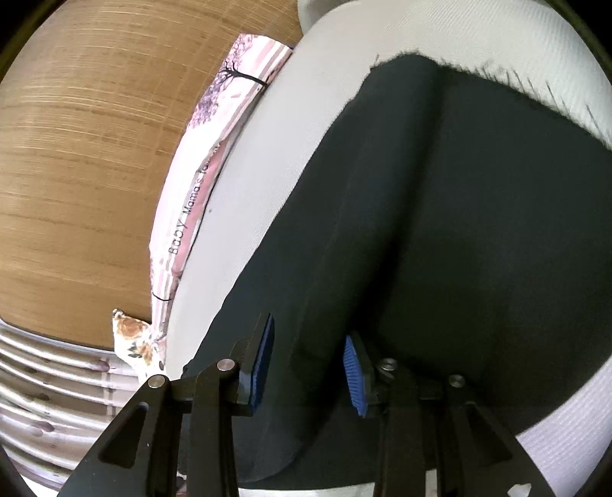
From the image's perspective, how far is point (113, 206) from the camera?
0.51 metres

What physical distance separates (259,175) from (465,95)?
9.22 inches

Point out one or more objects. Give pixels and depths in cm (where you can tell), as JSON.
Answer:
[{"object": "wooden headboard", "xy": [76, 153]}, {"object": "pants", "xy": [439, 247], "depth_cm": 9.3}, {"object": "pink striped cushion", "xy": [206, 183], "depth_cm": 40.9}, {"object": "floral pillow", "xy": [134, 335], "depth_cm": 82.1}]

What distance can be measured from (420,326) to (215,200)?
405 millimetres

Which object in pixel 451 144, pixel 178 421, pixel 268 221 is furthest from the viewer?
pixel 268 221

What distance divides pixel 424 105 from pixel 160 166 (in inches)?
24.44

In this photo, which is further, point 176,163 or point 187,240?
point 187,240

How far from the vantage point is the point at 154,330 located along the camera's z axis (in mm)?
685

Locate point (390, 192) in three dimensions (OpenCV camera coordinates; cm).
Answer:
(4.0, -3.2, 10.2)

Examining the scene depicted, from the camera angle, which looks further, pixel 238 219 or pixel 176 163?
pixel 176 163

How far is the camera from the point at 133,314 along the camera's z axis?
0.84 meters

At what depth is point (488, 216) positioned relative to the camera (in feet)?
0.25

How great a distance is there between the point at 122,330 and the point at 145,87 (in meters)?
0.96

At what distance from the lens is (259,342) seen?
0.305ft

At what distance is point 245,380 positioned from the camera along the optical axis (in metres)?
0.07

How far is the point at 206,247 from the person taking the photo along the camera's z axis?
39.6cm

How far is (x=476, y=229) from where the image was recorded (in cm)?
8.1

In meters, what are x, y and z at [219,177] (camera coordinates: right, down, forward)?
(-0.163, -0.158, 0.415)
